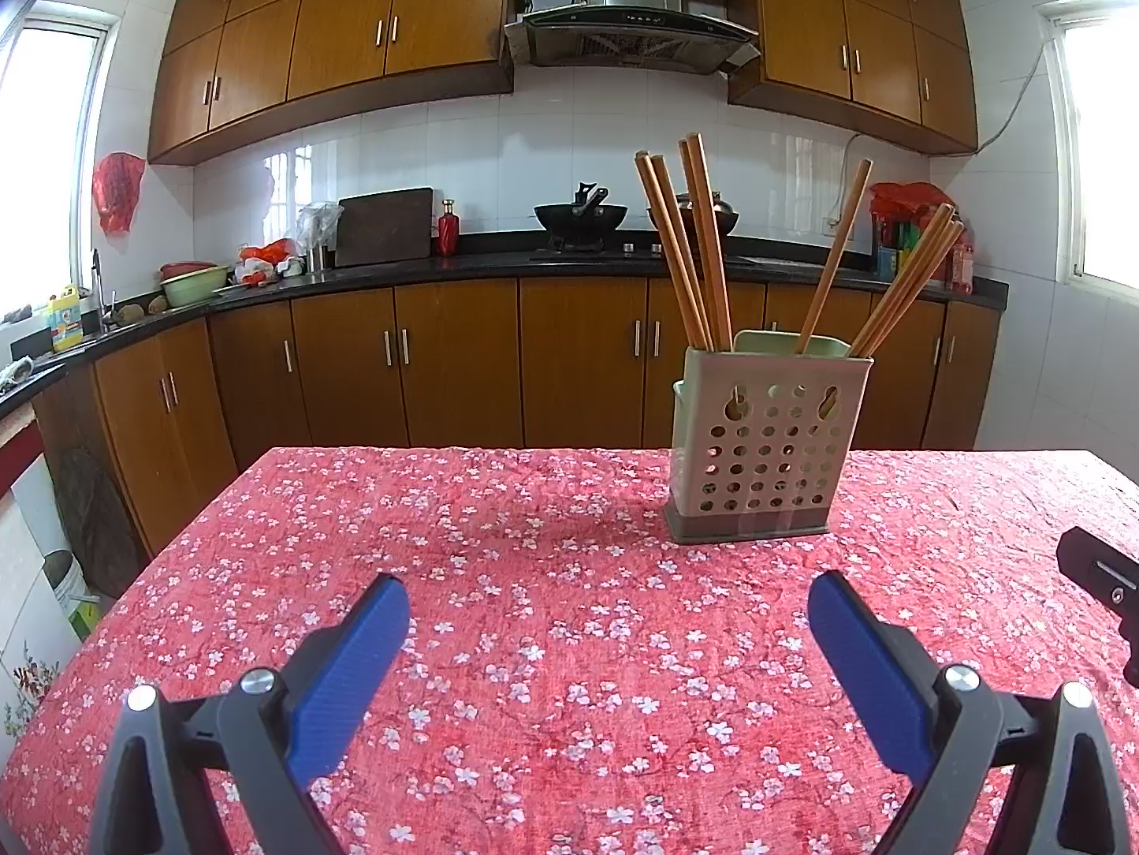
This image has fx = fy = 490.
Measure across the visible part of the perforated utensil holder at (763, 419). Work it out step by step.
Actual size ≈ 15.6 cm
Edge pixels: (760, 538), (776, 332)
Size in the image = sqrt((776 - 760)^2 + (538 - 332)^2) = 207 px
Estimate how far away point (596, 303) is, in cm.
138.4
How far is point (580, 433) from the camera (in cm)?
155.5
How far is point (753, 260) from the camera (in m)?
1.812
